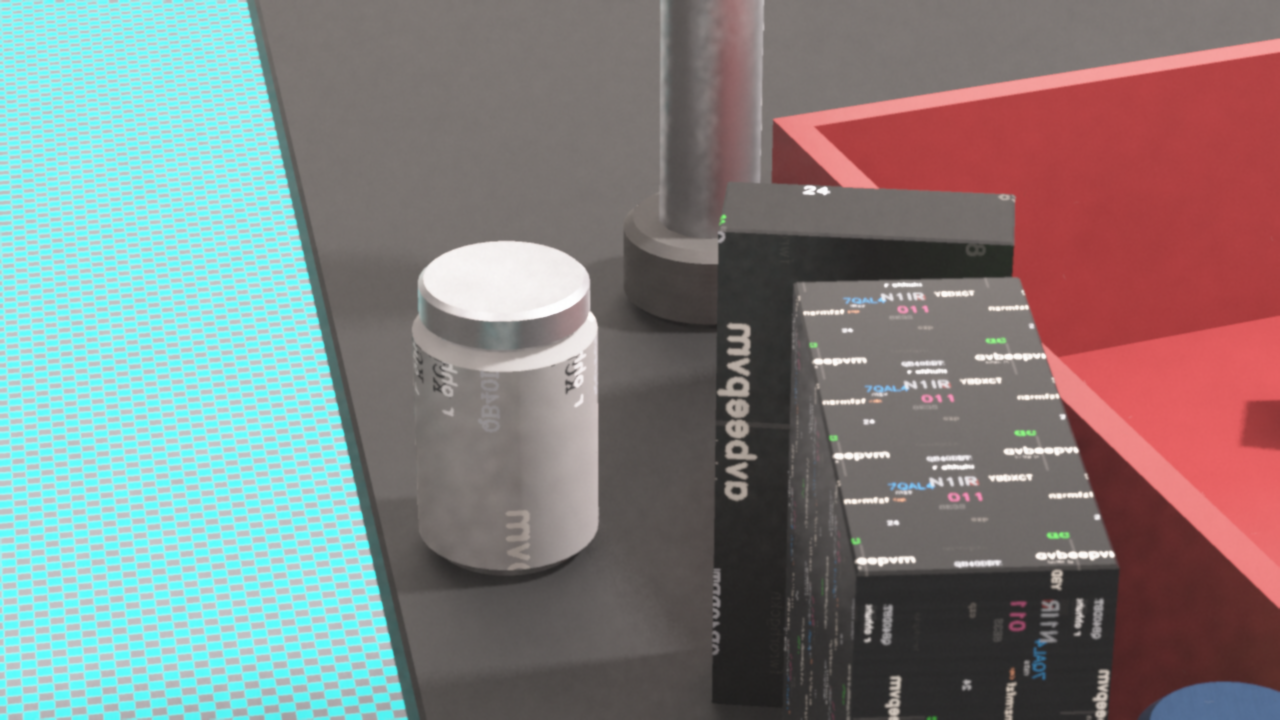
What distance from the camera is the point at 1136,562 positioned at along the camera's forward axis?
1.04m

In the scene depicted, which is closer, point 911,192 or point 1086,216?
point 911,192

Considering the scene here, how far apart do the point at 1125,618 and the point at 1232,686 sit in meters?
0.15

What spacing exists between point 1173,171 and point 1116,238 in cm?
3.4

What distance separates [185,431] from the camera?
301.0cm

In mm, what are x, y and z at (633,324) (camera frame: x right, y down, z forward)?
(-3, -14, 1372)

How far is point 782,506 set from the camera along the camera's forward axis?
1.09 m

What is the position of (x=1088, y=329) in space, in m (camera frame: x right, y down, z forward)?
(0.177, -0.012, 1.341)

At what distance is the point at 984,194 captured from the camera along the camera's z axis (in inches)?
42.12

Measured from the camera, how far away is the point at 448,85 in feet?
5.20

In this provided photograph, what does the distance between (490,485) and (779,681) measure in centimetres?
12.9

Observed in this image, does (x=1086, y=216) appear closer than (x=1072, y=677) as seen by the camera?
No

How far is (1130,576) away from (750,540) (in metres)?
0.13

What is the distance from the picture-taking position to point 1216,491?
1249 mm

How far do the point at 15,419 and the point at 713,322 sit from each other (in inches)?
69.57

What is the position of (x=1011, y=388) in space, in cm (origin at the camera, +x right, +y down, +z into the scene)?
(9.6, 0.7, 87.7)

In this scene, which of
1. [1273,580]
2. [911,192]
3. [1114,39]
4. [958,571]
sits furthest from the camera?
[1114,39]

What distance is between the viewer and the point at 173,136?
140.59 inches

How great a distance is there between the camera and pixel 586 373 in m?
1.18

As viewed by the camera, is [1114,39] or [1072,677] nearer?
[1072,677]

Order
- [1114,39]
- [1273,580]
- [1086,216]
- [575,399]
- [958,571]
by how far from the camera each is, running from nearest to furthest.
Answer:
1. [958,571]
2. [1273,580]
3. [575,399]
4. [1086,216]
5. [1114,39]

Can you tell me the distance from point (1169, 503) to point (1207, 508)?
1.1 centimetres

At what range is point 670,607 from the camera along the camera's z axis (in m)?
1.18
